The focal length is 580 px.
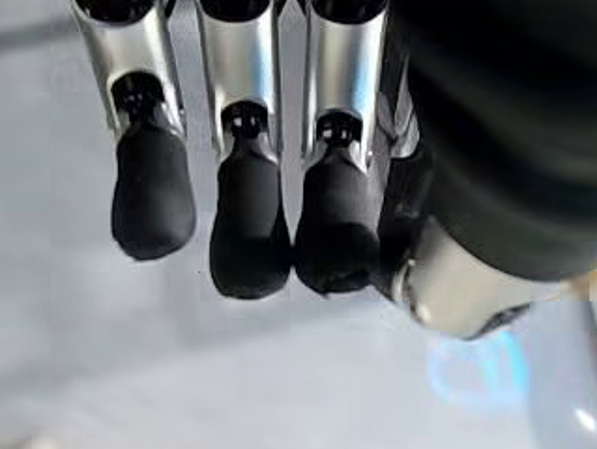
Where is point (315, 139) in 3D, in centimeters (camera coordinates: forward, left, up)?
(13.6, -0.4, 2.0)

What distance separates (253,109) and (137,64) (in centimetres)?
2.8

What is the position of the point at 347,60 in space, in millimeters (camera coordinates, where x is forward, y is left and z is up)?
(123, -10, 35)

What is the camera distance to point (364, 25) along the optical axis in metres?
0.117

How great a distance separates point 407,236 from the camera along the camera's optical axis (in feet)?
0.354

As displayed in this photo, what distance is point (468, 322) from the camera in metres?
0.103

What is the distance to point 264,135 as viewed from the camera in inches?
5.50

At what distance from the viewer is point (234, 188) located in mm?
127

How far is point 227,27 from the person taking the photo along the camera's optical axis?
12.7 centimetres

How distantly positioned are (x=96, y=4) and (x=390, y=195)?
6.9 centimetres

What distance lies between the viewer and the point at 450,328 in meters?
0.106

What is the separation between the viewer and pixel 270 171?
0.443 feet

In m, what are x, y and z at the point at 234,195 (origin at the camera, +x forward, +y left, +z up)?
(0.126, 0.014, 0.006)

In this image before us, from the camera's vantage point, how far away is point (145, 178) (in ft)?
0.395
